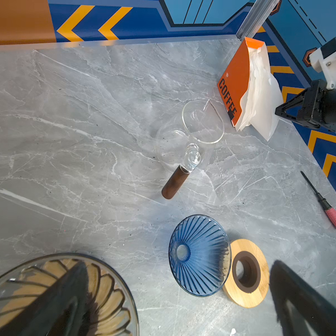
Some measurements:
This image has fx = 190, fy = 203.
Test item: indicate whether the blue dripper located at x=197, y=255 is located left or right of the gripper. I'm going with right.
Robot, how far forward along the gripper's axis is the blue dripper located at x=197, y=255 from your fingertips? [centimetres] I'd say 15.4 cm.
